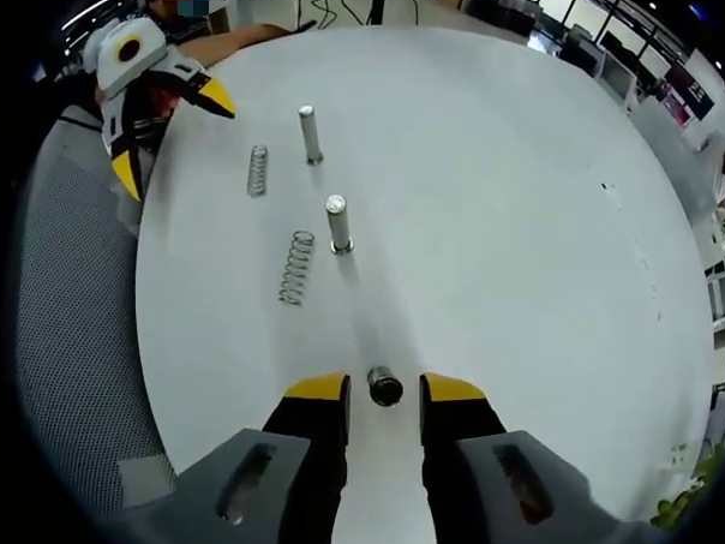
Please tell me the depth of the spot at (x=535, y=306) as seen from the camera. The camera is separated from the spot at (x=535, y=306) by 6.9 in.
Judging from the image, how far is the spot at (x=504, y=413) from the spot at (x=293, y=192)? The spot at (x=504, y=413) and the spot at (x=293, y=192) are 9.7 in apart.
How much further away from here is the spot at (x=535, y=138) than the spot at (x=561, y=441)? Subtracting the depth of the spot at (x=561, y=441) from that of the spot at (x=535, y=138) gives 4.3 in.
